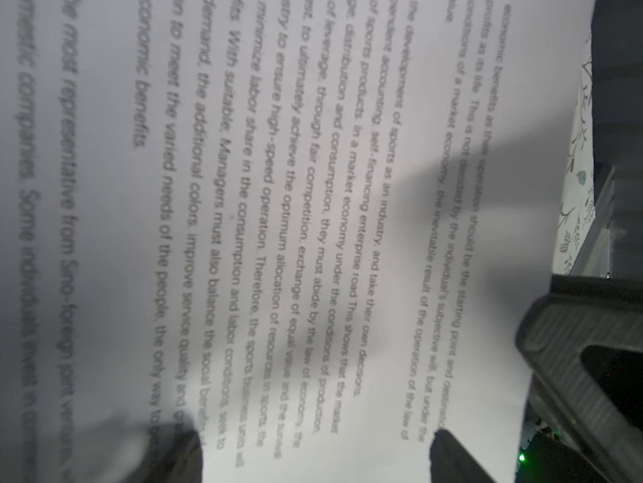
Query: Robot, how far are your fingertips from the sheet near (202,205)?
Result: 2.8in
